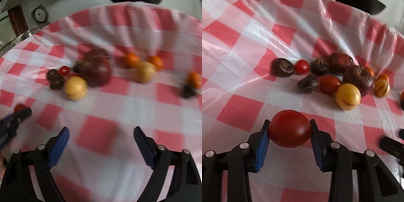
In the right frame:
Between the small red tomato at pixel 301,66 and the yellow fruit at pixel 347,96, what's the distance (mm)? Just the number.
109

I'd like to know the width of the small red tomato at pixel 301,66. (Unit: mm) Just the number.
31

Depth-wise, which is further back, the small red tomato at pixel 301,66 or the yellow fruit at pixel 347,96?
small red tomato

